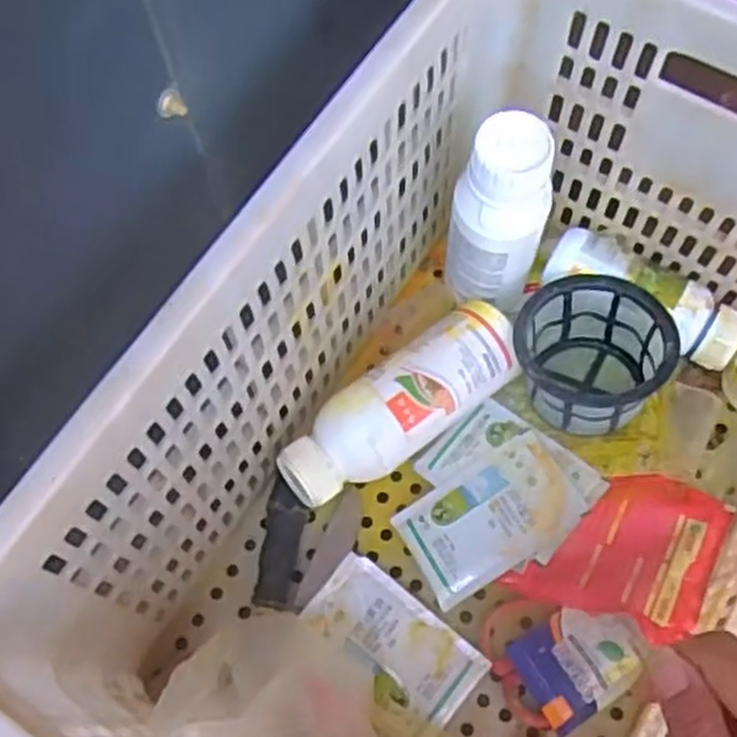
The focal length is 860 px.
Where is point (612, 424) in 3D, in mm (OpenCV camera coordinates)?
(187, 43, 657)

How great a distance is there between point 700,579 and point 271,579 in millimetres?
313

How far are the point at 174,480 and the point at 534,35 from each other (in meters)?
0.384

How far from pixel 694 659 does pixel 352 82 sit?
0.333 m

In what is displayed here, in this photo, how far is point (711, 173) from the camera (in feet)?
1.964

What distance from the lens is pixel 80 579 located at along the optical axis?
47.6 cm

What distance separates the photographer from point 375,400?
615mm

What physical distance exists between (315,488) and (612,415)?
22.3 centimetres

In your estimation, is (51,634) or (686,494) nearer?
(51,634)

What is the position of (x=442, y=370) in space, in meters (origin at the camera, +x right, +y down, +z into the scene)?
(0.054, 0.002, 0.632)

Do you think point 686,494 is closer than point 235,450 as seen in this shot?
No

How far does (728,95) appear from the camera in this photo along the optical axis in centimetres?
53.9

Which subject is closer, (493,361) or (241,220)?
(241,220)

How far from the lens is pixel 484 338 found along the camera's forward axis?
648mm

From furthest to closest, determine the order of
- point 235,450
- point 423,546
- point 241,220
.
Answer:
point 423,546, point 235,450, point 241,220

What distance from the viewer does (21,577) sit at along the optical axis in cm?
40.5

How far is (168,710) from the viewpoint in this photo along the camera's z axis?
438 mm

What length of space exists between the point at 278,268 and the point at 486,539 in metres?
0.271

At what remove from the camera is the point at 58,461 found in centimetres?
39.7

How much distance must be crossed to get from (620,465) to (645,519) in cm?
4.4

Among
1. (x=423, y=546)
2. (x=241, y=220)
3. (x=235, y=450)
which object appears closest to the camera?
(x=241, y=220)

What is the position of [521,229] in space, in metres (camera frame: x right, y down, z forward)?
(0.109, -0.099, 0.613)

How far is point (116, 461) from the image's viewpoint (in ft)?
1.418
